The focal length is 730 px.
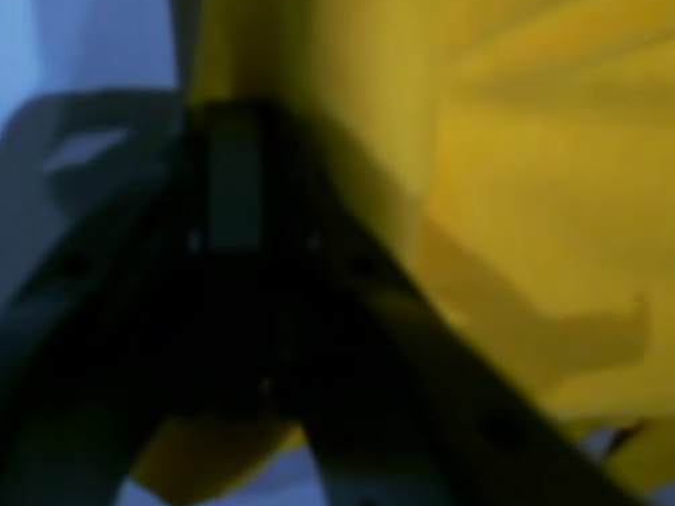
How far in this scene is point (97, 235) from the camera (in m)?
0.088

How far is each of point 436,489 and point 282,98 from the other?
65 millimetres

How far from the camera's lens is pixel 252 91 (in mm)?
110

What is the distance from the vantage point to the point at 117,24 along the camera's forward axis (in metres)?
0.102

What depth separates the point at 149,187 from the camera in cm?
9.8

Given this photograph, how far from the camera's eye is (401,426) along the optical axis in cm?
7.2

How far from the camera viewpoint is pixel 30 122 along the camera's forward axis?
0.344 feet

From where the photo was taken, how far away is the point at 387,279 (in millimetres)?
86

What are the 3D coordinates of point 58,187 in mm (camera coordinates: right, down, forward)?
(-45, -11, 113)

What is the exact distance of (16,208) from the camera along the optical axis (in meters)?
0.112

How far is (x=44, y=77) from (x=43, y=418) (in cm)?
5.7

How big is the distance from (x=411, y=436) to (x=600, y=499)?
0.016 metres

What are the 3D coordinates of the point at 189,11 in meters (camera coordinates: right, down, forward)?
(-0.022, -0.036, 0.103)

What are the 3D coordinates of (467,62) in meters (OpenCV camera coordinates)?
(0.024, -0.036, 0.139)

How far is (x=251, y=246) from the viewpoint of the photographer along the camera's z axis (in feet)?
0.307
